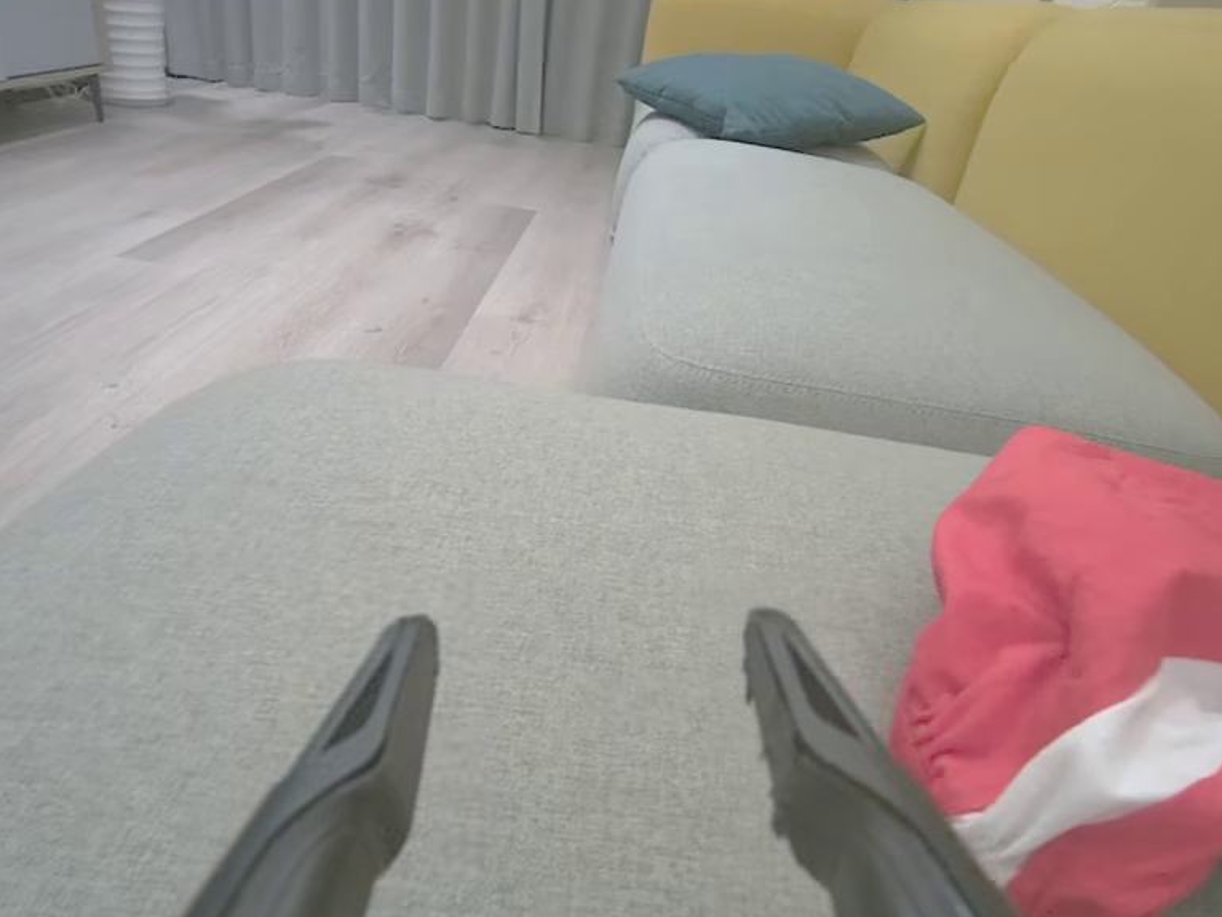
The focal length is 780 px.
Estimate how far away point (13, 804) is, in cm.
20.4
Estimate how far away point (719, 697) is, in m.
0.254
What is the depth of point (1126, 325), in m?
0.885
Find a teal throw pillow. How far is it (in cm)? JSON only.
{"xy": [767, 103], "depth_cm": 148.4}
